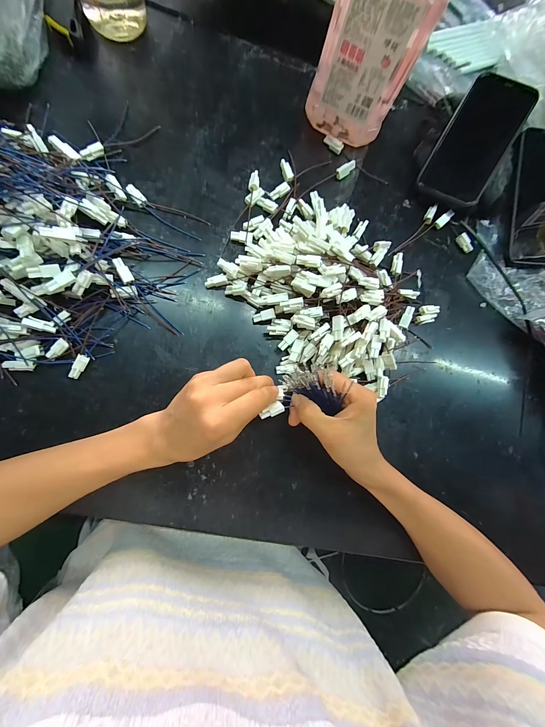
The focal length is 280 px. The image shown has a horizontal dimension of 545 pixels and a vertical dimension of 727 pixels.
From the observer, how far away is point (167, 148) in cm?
32.9

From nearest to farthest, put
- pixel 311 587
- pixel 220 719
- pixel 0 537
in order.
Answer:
1. pixel 220 719
2. pixel 0 537
3. pixel 311 587

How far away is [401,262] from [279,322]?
169mm

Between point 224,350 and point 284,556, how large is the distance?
9.83 inches

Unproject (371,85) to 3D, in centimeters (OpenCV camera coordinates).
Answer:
(10.1, -28.6, 29.6)

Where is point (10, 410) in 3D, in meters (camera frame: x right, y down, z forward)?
(-0.262, 0.048, 0.271)

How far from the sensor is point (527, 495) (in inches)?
13.98

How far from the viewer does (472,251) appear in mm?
375

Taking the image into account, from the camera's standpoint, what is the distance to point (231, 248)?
1.062 ft

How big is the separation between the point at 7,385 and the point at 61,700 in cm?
25.3

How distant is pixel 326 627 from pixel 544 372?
1.311ft

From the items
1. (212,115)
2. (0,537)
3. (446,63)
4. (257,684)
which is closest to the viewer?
(257,684)

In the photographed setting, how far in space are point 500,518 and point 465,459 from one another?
0.291ft

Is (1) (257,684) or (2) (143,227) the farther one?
(2) (143,227)

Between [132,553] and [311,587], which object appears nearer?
[132,553]

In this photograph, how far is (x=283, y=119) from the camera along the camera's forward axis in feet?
1.175

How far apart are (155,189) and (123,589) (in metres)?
0.392

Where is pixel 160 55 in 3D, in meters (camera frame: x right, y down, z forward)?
(-0.135, -0.369, 0.343)

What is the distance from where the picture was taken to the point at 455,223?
37.1cm

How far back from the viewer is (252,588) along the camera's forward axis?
249 millimetres

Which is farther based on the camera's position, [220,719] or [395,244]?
[395,244]

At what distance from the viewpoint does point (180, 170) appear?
32.8cm

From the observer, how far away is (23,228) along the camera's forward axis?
23.8cm
